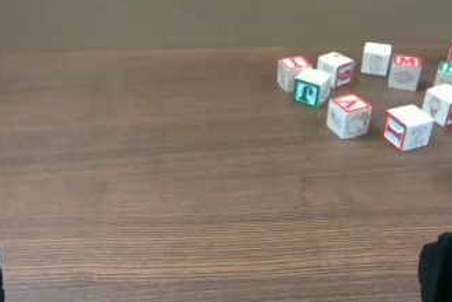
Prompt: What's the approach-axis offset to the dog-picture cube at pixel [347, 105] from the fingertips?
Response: Roughly 31.1 cm.

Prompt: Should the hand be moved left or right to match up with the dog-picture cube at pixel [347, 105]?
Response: Pretty sure it's right.

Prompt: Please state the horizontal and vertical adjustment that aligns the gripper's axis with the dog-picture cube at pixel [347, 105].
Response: You'd move 12.4 cm to the right and 12.2 cm down.

